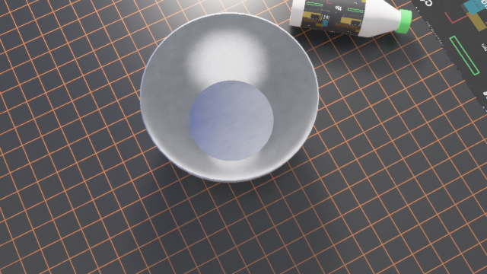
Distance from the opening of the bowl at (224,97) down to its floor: 100 millimetres
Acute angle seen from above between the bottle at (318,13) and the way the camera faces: 81 degrees
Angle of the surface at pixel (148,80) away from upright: 9 degrees
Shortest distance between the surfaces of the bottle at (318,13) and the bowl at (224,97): 65 millimetres
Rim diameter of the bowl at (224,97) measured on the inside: 196 millimetres
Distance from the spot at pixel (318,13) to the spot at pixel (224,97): 162 millimetres
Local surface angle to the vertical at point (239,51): 29 degrees
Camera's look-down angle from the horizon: 75 degrees
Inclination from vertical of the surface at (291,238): 90 degrees
